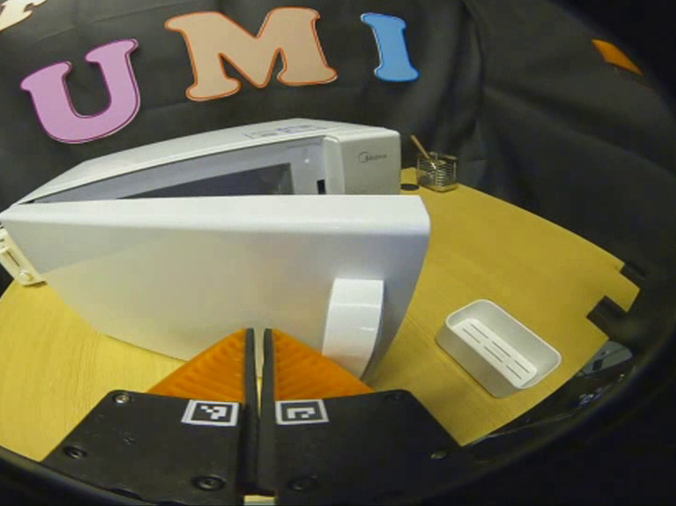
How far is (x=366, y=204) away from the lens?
0.124 metres

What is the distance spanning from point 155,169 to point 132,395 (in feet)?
0.714

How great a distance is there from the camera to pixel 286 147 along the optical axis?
268 millimetres

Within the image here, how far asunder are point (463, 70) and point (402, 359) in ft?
2.946

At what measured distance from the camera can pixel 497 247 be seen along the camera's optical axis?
0.456m

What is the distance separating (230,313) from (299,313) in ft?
0.147

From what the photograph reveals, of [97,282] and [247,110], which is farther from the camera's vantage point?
[247,110]

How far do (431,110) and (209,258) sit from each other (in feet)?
2.670

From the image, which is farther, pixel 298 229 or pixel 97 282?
pixel 97 282

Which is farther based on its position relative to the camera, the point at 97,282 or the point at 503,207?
the point at 503,207

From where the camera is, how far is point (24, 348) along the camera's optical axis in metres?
0.238

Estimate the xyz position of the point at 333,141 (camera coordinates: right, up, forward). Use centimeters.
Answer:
(0.0, 12.0, 26.7)

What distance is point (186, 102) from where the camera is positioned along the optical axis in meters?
0.481

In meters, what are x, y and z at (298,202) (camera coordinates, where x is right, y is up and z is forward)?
(-0.016, 0.025, 0.126)

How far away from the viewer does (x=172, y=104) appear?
46.9 centimetres

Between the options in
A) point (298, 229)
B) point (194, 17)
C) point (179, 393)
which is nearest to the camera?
point (179, 393)

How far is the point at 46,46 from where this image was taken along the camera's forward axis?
0.229 metres

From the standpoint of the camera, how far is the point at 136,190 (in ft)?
0.684

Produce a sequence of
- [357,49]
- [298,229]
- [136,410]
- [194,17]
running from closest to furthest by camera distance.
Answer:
[136,410], [298,229], [194,17], [357,49]

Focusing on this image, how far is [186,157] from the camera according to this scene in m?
0.219

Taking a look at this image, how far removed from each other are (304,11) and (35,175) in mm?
773

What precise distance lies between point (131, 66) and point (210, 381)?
65.4 centimetres

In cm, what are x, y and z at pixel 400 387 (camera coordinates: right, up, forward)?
(6.9, -14.8, 26.2)
